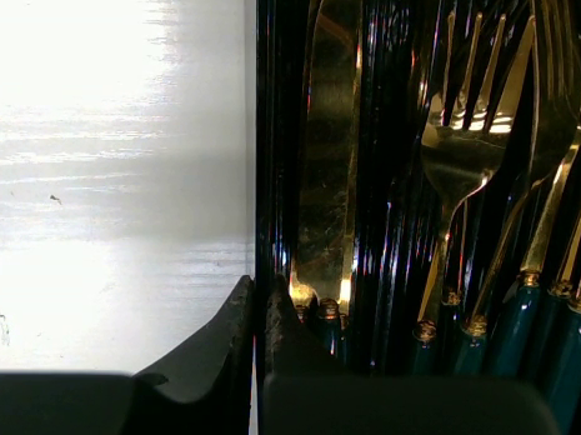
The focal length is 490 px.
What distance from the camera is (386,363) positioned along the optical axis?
6.97 inches

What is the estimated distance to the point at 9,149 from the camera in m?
0.15

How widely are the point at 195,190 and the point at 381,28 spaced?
0.08 metres

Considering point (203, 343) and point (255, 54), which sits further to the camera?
point (255, 54)

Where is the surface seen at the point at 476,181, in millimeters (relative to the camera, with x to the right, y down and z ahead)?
(55, -11, 147)

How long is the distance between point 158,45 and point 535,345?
0.16 m

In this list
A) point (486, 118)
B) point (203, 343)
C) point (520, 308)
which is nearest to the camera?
point (203, 343)

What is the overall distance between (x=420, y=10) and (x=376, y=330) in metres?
0.10

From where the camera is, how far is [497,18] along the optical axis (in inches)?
5.52

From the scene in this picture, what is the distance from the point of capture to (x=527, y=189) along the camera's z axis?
15.1 centimetres

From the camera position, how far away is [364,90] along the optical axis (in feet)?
0.49

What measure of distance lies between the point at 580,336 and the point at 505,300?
0.091 feet

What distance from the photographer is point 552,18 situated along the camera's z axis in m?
0.14

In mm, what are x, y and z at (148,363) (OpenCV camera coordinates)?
(-55, 56, 185)

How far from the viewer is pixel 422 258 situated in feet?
0.53

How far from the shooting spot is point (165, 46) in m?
0.15

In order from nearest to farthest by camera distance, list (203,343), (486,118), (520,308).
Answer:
(203,343)
(486,118)
(520,308)

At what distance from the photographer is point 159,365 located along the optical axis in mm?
81

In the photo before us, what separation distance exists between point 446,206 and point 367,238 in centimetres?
2.7

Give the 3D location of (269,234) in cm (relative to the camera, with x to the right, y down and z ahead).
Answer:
(-0.7, 0.6, 16.2)

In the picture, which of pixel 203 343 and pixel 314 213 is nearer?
pixel 203 343

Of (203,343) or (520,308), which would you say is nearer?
(203,343)

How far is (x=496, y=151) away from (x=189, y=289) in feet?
0.37
